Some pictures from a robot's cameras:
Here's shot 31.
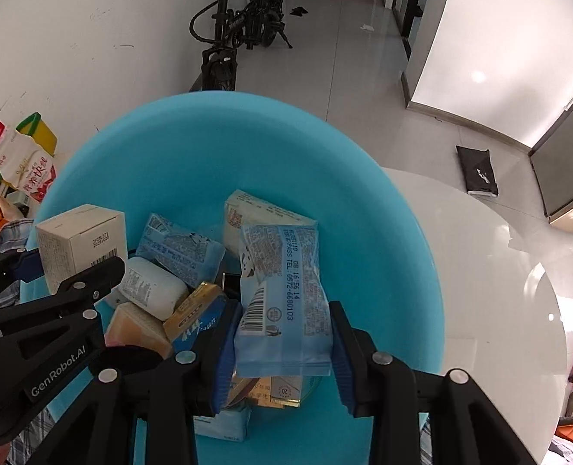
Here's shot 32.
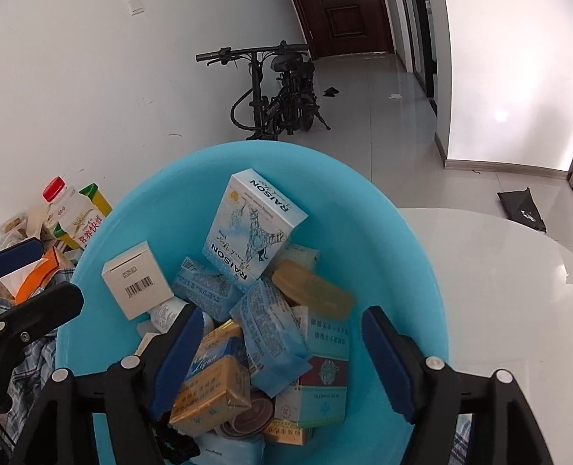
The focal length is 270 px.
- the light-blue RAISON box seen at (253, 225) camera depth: 182 millimeters
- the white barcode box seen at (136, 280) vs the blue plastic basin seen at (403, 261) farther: the white barcode box
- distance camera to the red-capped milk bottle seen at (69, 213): 291 millimeters
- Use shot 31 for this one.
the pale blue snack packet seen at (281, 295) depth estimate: 106 millimeters
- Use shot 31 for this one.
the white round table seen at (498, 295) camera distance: 245 millimeters
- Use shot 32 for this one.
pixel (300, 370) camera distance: 145 millimeters
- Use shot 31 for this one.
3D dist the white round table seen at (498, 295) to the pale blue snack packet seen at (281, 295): 304 millimeters
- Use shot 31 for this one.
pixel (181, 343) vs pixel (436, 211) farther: pixel (436, 211)
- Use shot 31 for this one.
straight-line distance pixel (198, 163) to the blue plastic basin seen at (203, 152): 13 millimeters
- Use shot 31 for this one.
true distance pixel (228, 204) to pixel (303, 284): 116 millimeters
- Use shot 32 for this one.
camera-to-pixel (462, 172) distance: 1260 millimeters
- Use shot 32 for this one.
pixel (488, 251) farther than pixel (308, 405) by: 97 millimeters
